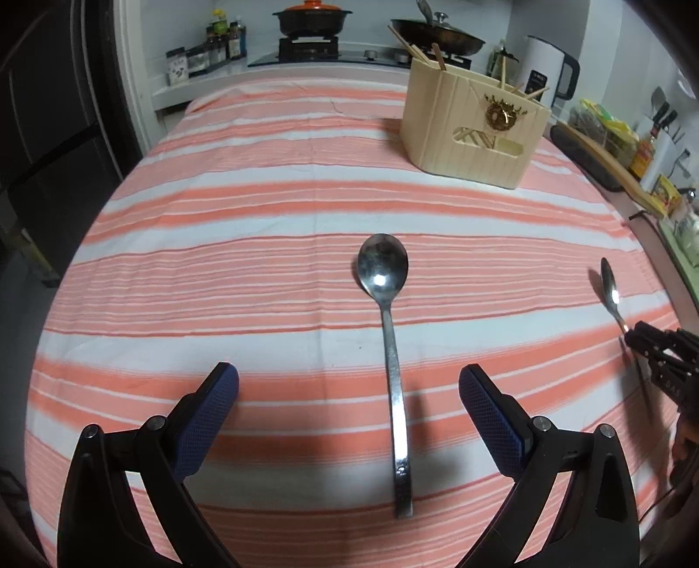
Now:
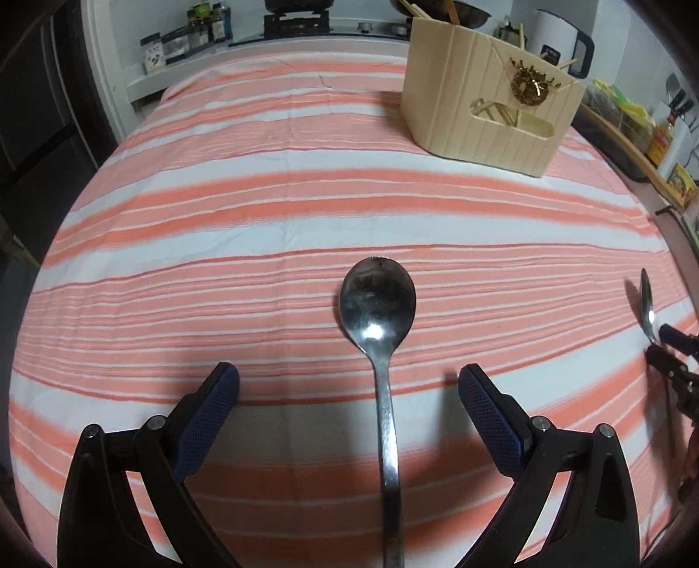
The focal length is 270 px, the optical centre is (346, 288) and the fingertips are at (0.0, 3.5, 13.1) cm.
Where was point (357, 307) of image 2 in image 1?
[368, 264]
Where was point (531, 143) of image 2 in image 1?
[504, 161]
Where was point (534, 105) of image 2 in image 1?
[505, 131]
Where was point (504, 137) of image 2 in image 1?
[481, 157]
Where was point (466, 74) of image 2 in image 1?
[450, 108]
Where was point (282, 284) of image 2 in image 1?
[315, 254]
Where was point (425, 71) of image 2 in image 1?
[420, 106]
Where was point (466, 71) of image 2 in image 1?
[450, 107]
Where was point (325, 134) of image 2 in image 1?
[340, 154]
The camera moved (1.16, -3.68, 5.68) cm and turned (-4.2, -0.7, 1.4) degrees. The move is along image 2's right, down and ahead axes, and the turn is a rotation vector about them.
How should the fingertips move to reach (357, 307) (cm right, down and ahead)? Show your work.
Match in image 1: (368, 264)
Lens distortion: small
Corrected for the turn = (368, 264) rotated by (4.2, 0.7, -1.4) degrees = (371, 243)
Disparity in y = 243 - 307 = -64 px
Pixels from centre = 243 - 288 = -45 px
Depth = (focal length * move down - pixels from centre * move ahead) / disparity = (270 * (-3.68) - (-45) * 5.68) / (-64) = (-993.6 - (-255.6)) / (-64) = -738 / (-64) = 11.5 cm
Right of the camera = (x - centre x) * depth / focal length = (357 - 346) * 11.5 / 270 = 0.5 cm
Down from the camera = (y - centre y) * depth / focal length = (307 - 288) * 11.5 / 270 = 0.8 cm
From the fingertips = (right, down, depth) - fingertips = (0.5, 0.8, 11.5) - (0.0, 3.5, 13.1) = (0.5, -2.7, -1.6) cm
Between the fingers? no
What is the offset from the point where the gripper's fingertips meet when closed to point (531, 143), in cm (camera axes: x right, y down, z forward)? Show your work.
Match in image 1: (504, 161)
Lens distortion: too large to triangulate
Estimated depth ≈ 18.3 cm
Right of the camera ≈ 17.5 cm
Down from the camera ≈ -13.8 cm
From the fingertips = (right, down, depth) - fingertips = (17.5, -13.8, 18.3) - (0.0, 3.5, 13.1) = (17.5, -17.3, 5.2) cm
Between the fingers? no
